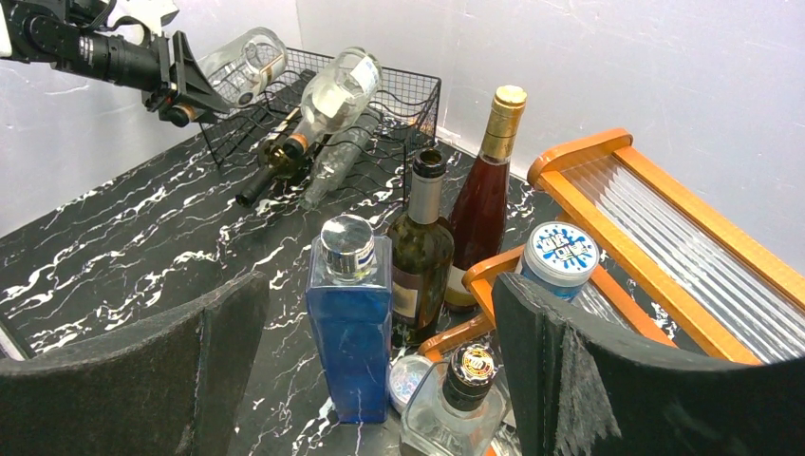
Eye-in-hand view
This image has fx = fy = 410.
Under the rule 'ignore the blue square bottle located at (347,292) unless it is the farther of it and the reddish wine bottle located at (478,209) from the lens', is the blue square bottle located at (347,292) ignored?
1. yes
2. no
1

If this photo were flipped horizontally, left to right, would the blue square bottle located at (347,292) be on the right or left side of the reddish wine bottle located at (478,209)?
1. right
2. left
1

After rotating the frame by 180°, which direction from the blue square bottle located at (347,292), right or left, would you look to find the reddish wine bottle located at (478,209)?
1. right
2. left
2

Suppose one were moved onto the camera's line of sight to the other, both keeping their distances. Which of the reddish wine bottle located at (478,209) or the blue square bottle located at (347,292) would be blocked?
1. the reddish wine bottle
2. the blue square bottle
1

